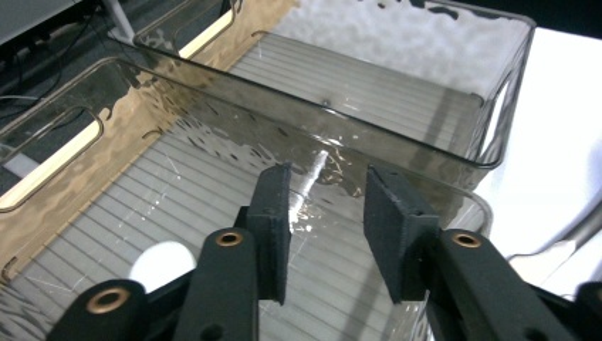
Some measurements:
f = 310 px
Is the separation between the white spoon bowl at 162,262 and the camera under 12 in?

yep

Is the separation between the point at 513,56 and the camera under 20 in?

yep

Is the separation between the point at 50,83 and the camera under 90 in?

yep

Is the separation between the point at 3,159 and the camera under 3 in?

nope

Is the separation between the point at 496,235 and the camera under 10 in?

yep

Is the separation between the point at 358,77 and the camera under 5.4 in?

nope

